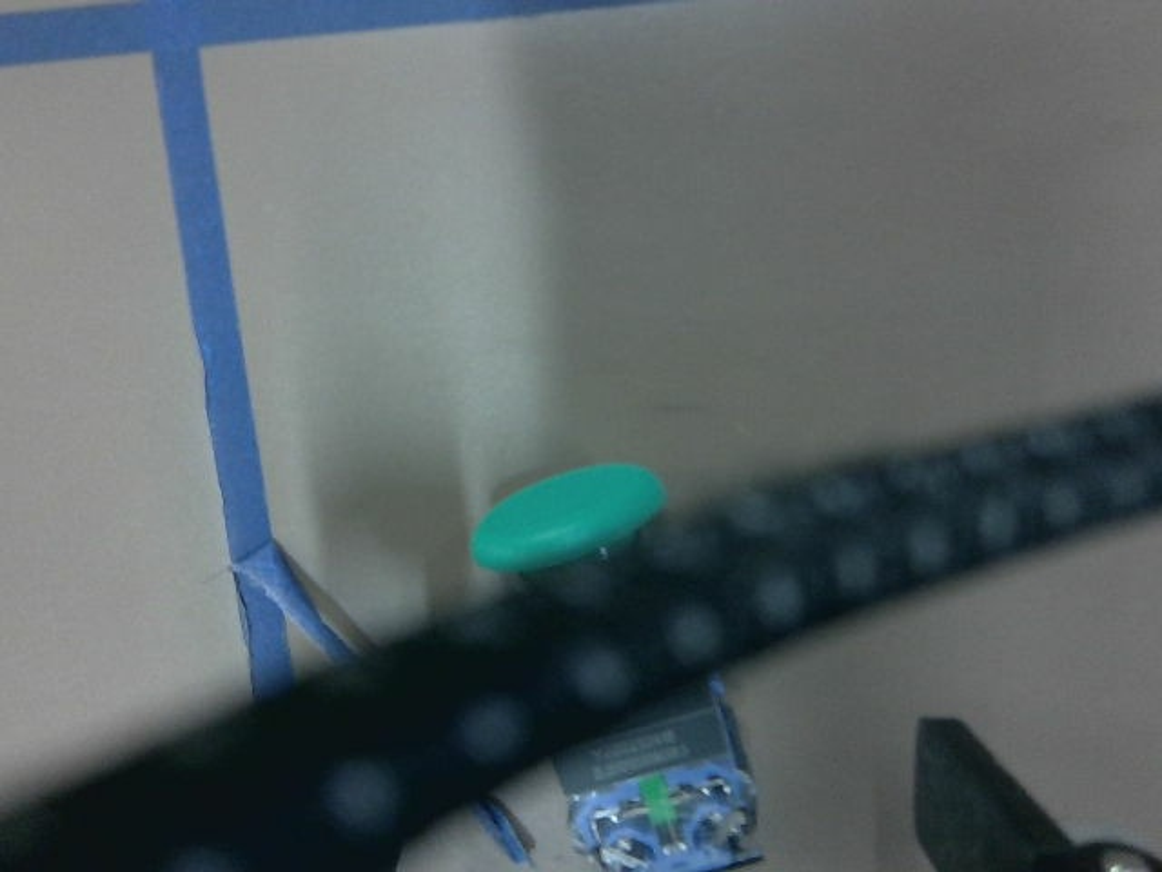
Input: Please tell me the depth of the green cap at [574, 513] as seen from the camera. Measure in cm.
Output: The camera is 15.6 centimeters from the green cap at [574, 513].
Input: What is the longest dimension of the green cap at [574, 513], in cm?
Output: It measures roughly 3.8 centimeters.
